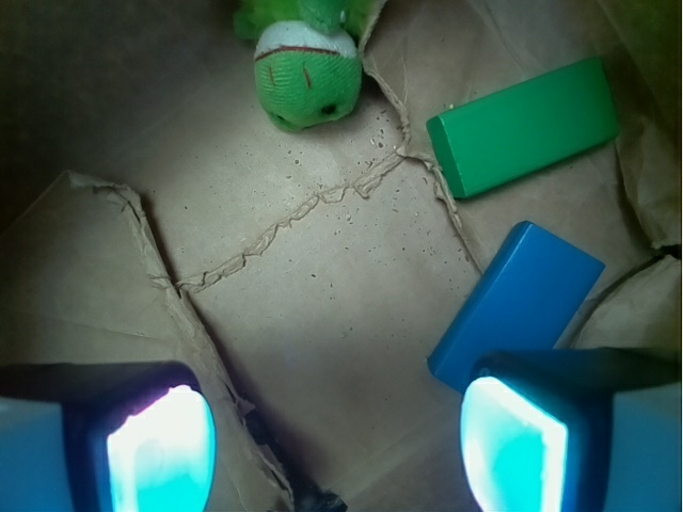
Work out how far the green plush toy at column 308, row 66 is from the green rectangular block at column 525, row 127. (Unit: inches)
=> around 3.3 in
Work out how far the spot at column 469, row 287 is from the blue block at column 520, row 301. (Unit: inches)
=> around 0.9 in
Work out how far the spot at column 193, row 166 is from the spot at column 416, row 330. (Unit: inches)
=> around 4.7 in
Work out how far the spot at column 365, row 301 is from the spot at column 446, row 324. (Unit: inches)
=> around 1.4 in
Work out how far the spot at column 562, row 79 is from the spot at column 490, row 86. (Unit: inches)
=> around 1.1 in
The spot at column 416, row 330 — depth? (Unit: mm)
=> around 147 mm
